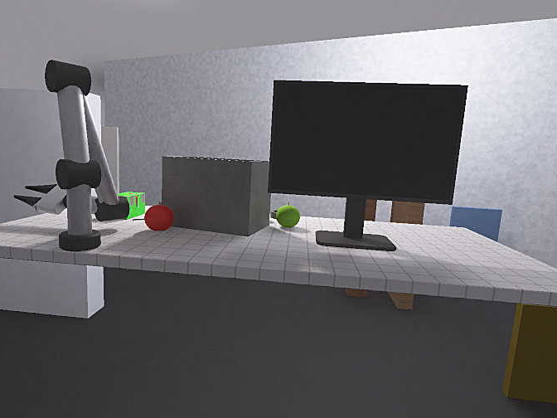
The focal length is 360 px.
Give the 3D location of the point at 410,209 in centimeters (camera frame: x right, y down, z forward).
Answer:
(97.7, 0.4, 273.4)

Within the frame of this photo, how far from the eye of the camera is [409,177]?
1.044 m

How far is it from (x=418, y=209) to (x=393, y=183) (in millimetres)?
1823

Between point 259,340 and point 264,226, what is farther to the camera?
point 259,340

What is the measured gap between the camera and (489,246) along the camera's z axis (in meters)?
1.134

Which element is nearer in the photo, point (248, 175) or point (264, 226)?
point (248, 175)

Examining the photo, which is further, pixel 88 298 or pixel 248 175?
pixel 88 298

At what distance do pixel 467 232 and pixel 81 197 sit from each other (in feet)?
4.116

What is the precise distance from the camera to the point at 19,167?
2.205 m

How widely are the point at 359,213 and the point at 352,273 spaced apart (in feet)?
1.066

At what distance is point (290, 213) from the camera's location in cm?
119.9

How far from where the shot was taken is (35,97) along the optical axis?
213.4 centimetres

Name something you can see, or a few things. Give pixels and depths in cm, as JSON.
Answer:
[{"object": "monitor", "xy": [365, 147], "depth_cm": 104.2}]

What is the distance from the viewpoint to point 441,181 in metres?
1.039

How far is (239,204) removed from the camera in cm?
106.1

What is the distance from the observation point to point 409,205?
274.0 cm

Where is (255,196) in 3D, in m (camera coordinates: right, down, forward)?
(-0.069, -0.036, 1.094)

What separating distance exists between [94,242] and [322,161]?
0.644 m
